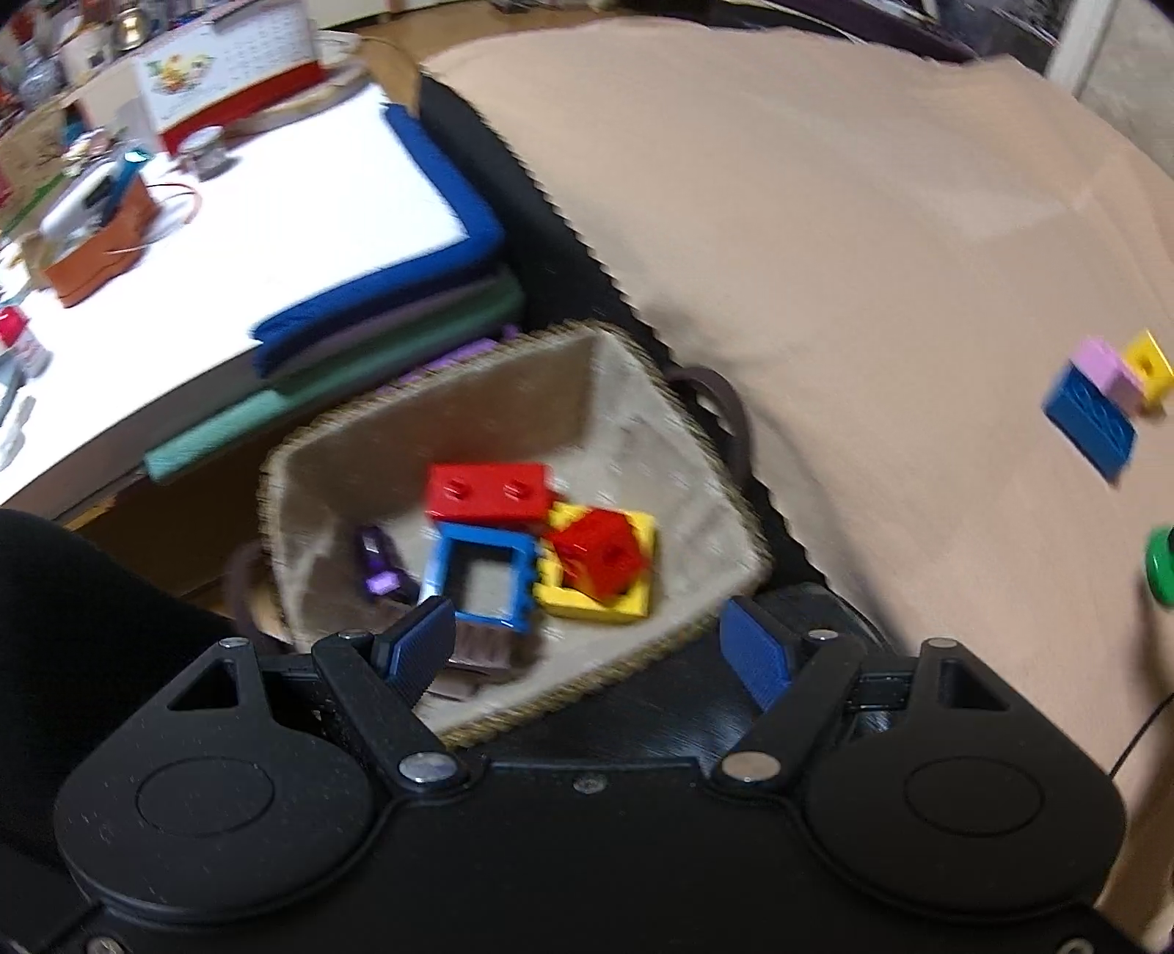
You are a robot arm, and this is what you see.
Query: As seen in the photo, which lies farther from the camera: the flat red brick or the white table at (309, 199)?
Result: the white table
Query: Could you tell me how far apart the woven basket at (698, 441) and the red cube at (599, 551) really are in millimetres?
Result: 78 mm
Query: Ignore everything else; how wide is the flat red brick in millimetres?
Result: 38 mm
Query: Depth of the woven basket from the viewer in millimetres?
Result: 284 mm
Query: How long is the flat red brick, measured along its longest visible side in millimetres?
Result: 75 mm
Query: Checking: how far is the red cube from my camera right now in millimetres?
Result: 285 mm
